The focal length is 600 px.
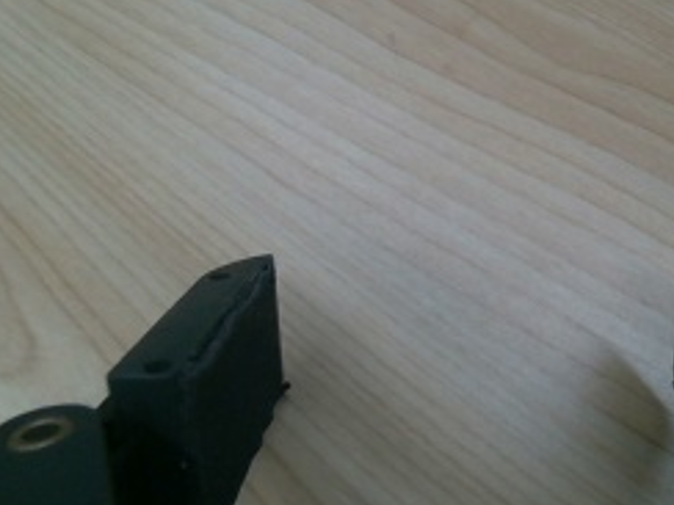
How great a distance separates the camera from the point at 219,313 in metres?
0.076

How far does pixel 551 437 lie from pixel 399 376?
0.029m

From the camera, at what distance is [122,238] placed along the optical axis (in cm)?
12.5

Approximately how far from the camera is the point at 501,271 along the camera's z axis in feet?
0.383

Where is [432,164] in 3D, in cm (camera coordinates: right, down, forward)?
(2.1, -1.9, 12.9)

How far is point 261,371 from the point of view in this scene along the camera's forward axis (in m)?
0.084

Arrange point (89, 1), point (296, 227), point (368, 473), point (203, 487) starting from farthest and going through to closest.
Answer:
point (89, 1), point (296, 227), point (368, 473), point (203, 487)

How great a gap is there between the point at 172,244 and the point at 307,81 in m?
0.049

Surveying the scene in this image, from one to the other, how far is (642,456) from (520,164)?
6.4 cm

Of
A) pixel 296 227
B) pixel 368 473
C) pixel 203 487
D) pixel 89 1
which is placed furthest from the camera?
pixel 89 1

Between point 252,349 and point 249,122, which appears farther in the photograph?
point 249,122

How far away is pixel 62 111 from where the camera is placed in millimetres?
141

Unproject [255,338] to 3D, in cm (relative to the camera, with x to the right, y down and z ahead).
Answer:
(-1.0, 1.1, 8.3)

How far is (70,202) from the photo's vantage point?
13.0cm

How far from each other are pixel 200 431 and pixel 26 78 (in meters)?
0.113

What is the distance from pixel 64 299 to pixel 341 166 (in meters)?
0.059

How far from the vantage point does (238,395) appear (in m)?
0.076

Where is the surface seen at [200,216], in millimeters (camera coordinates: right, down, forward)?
(-27, -7, 126)

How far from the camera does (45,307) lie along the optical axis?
120 millimetres

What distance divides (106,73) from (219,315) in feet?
0.305

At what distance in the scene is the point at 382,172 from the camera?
0.423 ft

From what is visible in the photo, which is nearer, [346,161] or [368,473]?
[368,473]

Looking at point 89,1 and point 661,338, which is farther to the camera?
point 89,1
